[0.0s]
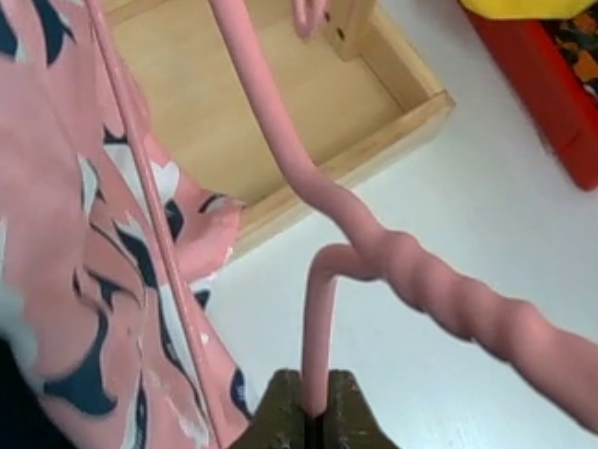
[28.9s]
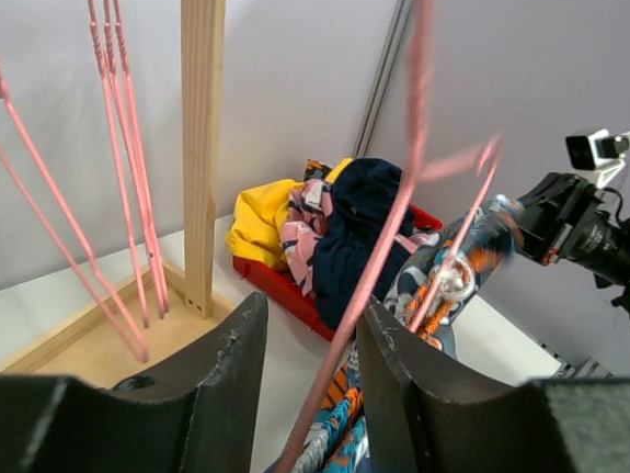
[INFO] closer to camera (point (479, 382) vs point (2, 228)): point (479, 382)
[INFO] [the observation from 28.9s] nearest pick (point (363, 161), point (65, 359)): point (65, 359)
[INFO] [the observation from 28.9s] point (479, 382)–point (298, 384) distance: 26.8 inches
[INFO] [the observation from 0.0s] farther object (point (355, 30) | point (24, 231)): point (355, 30)
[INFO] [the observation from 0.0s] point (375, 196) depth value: 23.4 inches
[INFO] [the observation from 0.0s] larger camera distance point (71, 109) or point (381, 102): point (381, 102)
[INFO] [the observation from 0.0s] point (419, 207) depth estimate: 23.4 inches
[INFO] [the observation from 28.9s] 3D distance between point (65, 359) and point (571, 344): 39.0 inches
